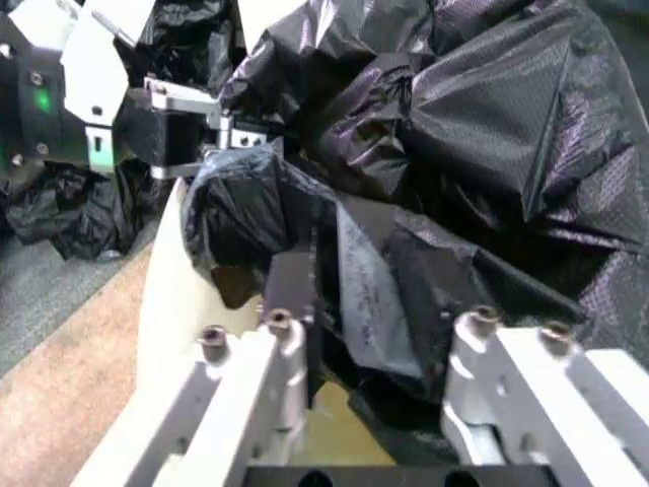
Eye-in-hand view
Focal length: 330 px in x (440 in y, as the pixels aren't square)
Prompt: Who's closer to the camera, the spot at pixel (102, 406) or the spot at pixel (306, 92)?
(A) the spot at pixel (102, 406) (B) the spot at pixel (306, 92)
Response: (B) the spot at pixel (306, 92)

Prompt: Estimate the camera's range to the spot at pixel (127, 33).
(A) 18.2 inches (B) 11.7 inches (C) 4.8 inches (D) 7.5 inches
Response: (D) 7.5 inches

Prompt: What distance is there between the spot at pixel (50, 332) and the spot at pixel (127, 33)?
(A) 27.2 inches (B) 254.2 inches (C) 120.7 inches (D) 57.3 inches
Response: (A) 27.2 inches

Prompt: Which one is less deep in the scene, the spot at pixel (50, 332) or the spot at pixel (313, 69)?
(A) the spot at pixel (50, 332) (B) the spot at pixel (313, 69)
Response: (B) the spot at pixel (313, 69)

